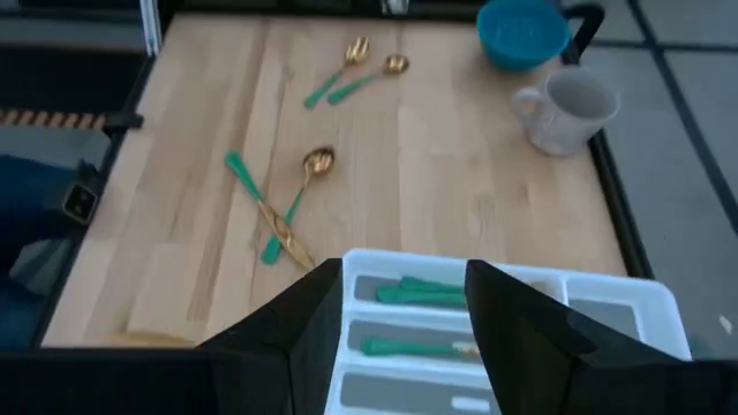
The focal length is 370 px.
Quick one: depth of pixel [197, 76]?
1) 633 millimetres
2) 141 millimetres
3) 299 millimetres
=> 1
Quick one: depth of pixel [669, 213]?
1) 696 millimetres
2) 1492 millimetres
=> 2
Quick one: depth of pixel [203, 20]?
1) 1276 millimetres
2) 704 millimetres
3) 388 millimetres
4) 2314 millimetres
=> 2
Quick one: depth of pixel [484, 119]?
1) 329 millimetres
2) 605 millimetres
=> 2
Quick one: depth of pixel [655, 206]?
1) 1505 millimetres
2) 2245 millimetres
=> 1
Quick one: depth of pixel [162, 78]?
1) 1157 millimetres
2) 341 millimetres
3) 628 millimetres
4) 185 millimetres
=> 3
